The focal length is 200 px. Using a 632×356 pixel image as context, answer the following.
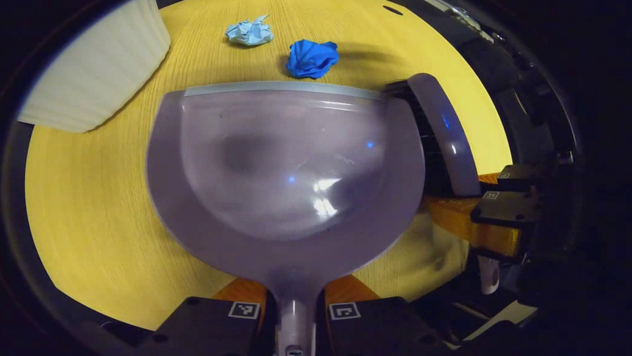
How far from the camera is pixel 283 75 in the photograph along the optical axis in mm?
166

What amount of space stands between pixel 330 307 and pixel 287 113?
0.149m

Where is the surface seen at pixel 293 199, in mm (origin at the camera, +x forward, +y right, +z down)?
(146, -17, 18)

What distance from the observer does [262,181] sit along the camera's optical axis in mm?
144

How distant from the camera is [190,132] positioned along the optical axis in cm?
13.4

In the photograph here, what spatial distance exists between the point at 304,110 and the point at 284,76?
60 millimetres

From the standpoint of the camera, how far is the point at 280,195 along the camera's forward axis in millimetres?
145

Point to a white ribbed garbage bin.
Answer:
[95, 73]

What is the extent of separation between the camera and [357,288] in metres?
0.092

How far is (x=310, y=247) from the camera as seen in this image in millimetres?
129

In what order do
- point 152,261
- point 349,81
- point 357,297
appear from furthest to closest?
point 349,81
point 152,261
point 357,297

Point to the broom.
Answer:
(441, 139)

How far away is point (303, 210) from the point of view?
14.5 centimetres

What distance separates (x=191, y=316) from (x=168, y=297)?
0.136 metres

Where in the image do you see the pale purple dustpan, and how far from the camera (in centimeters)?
[283,170], 14.7 centimeters

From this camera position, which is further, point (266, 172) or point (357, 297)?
point (266, 172)

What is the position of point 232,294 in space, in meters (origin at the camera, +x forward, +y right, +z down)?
(0.081, -0.044, 0.072)

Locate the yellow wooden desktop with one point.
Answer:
(89, 199)

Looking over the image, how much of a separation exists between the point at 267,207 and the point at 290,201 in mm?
18

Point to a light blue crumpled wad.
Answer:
(248, 31)

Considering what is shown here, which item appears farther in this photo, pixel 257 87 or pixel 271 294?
pixel 257 87

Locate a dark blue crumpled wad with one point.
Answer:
(310, 58)

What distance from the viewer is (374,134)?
6.15 inches
